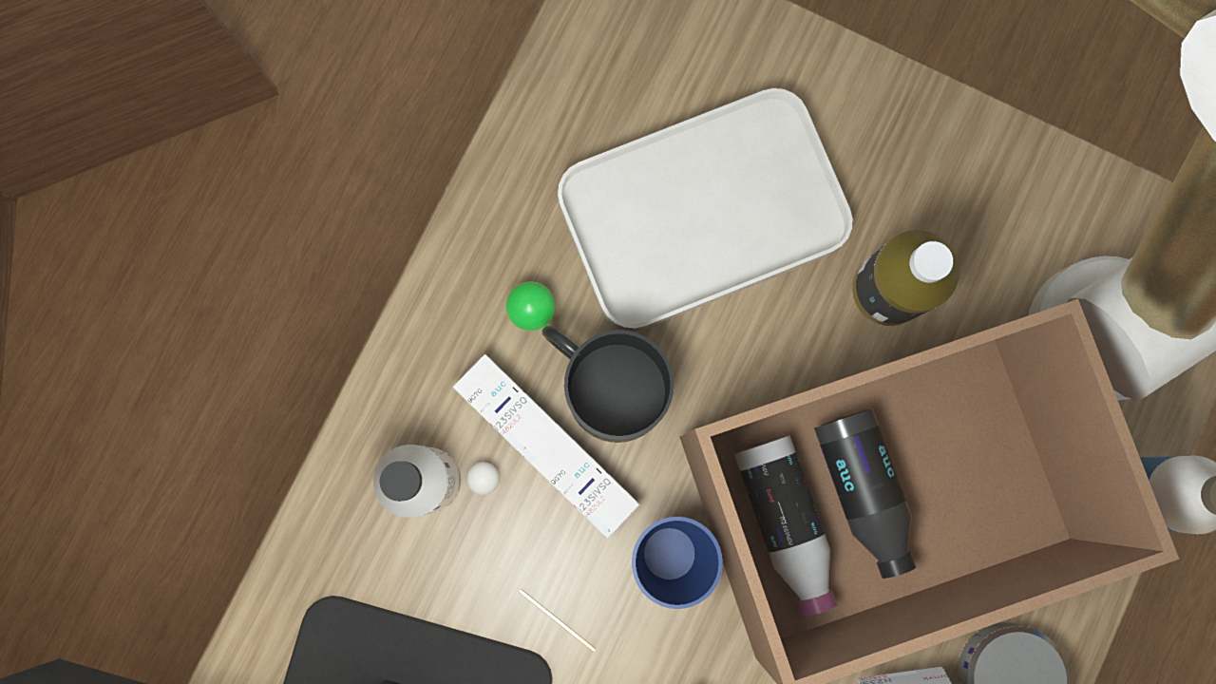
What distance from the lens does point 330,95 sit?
172.2 centimetres

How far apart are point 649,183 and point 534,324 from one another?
16.8 centimetres

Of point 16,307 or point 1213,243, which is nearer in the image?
point 1213,243

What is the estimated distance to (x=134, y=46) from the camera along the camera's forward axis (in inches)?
55.82

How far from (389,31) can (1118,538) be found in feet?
4.18

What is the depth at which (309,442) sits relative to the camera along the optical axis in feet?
5.45

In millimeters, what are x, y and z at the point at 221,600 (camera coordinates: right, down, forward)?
(-551, 369, 1636)

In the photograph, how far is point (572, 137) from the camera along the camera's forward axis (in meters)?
1.03

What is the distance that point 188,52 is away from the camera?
4.882ft

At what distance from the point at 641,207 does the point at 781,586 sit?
1.160 feet

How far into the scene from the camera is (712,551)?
2.986ft

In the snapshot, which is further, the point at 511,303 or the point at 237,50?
the point at 237,50

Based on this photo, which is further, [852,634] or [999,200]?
[999,200]

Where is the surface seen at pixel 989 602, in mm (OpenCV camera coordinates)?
(284, 194, 852)

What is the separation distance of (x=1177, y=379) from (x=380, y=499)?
2.284 ft

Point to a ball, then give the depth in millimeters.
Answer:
(530, 306), 973 millimeters

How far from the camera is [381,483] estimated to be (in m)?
0.85

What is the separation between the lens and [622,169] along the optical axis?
1.03m
